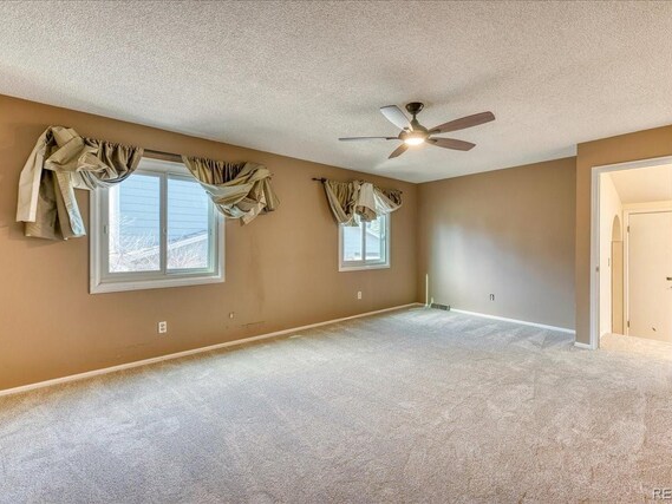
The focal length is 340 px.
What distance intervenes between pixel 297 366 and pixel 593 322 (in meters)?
3.38

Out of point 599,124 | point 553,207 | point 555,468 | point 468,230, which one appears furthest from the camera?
point 468,230

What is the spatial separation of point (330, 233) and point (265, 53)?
3.17 m

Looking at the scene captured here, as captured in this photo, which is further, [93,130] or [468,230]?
[468,230]

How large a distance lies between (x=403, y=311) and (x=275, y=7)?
4.96m

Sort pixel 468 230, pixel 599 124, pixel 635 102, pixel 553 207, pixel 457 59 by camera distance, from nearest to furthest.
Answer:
pixel 457 59 < pixel 635 102 < pixel 599 124 < pixel 553 207 < pixel 468 230

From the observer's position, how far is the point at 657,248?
501cm

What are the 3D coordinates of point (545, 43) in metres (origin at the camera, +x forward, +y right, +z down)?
(1.97, 1.26, -1.26)

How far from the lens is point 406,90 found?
2623 mm

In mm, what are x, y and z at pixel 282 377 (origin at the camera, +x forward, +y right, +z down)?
(3140, -482, 1154)

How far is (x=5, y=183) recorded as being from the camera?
2.89 meters

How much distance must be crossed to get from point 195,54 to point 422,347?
350 cm

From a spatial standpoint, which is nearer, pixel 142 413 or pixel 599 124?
pixel 142 413

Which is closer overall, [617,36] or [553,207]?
[617,36]

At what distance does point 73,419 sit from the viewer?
8.10ft

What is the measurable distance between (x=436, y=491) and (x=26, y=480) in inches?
83.4

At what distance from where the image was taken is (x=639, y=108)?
2.83 meters

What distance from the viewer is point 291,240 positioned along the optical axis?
15.5ft

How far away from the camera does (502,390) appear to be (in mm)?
2749

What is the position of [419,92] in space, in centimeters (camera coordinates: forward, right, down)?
(266, 67, -127)

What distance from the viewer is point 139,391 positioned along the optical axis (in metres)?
2.91

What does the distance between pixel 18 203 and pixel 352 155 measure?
342cm

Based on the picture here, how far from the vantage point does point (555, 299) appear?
4.64 meters
